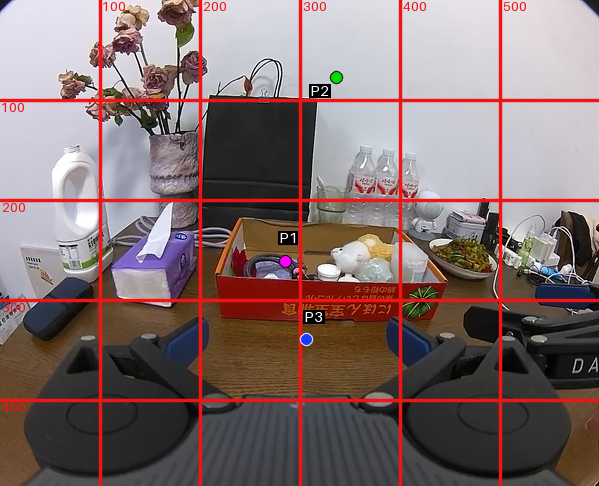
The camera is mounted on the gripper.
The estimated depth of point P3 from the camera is 353 mm.
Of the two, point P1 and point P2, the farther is point P2.
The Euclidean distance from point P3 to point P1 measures 145 mm.
